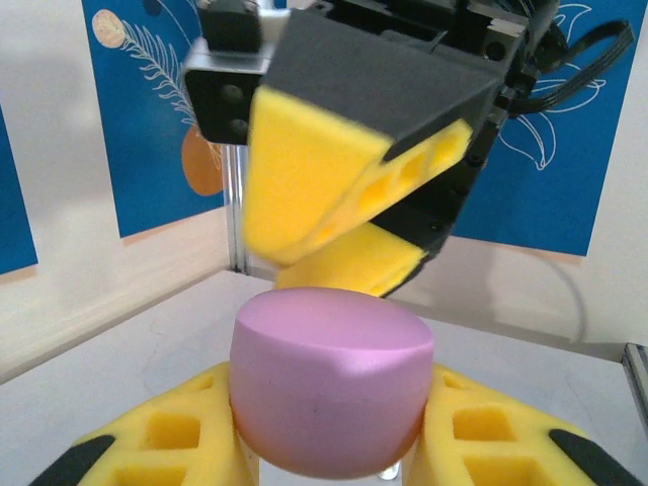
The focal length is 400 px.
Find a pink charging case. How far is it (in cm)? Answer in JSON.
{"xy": [331, 365], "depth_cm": 6.7}
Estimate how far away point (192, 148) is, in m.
0.750
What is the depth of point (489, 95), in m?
0.096
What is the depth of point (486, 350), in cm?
57.5
